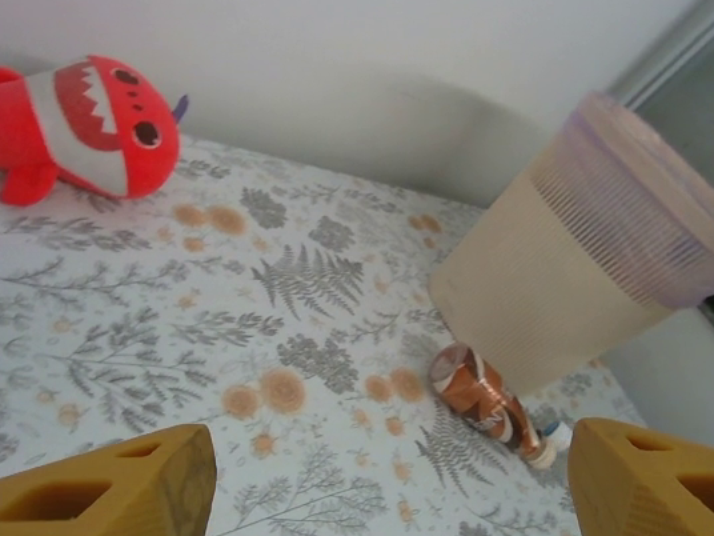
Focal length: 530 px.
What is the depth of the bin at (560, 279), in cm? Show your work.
Real span ≈ 21.3 cm
Edge pixels: (507, 188), (650, 326)
Span in pixels = sqrt((650 - 507)^2 + (326 - 188)^2) = 199 px
Distance = focal length * real span / span in pixels = 530 * 21.3 / 199 = 56.7 cm
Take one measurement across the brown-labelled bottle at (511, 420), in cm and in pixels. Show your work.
Real span ≈ 16.8 cm
Edge pixels: (436, 359), (555, 456)
Span in pixels = sqrt((555 - 436)^2 + (456 - 359)^2) = 154 px
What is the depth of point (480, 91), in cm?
81.4
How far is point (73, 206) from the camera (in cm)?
44.1
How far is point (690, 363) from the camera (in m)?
0.887
